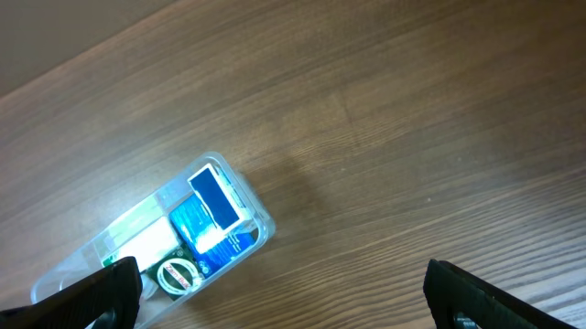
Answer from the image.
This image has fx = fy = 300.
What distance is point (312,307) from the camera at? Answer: about 40.3 cm
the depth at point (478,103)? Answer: about 40.1 cm
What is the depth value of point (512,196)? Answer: about 37.5 cm
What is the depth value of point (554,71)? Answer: about 38.9 cm
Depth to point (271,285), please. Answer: about 41.9 cm
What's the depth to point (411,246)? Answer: about 39.0 cm
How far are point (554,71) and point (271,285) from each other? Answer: about 47.8 cm
